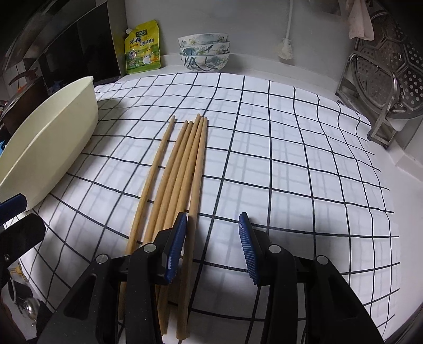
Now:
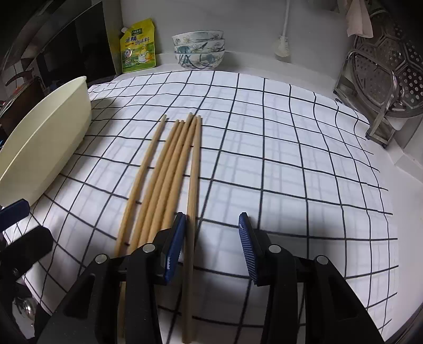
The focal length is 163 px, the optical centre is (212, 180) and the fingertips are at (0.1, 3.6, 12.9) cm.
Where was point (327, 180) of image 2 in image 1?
[331, 180]
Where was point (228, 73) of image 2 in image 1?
[233, 75]
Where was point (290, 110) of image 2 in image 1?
[294, 112]
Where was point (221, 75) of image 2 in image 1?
[227, 77]
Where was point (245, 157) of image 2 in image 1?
[253, 157]
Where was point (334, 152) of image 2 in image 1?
[337, 153]
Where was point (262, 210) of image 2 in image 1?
[271, 207]
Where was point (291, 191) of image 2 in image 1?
[297, 190]
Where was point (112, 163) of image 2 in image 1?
[122, 163]
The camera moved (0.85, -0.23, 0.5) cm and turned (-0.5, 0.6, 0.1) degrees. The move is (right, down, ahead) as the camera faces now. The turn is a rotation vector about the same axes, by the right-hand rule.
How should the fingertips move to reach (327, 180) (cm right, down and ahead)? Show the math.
Match in image 1: (331, 180)
Lens distortion: too large to triangulate
Estimated depth ≈ 15.0 cm
Right of the camera ≈ 13.0 cm
Down from the camera ≈ 0.0 cm
From the fingertips = (right, down, depth) - fingertips = (13.0, 0.0, 15.0) - (0.1, 3.6, 12.9) = (12.9, -3.6, 2.1) cm
Would closing now pinch that exact spot? no
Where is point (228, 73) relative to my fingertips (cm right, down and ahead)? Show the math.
Match in image 1: (233, 75)
Lens distortion: too large to triangulate
Estimated depth ≈ 25.1 cm
Right of the camera ≈ 2.9 cm
Down from the camera ≈ -19.6 cm
From the fingertips = (right, down, depth) - fingertips = (2.9, -19.6, 25.1) - (0.1, 3.6, 12.9) = (2.8, -23.2, 12.2) cm
Would closing now pinch that exact spot? no
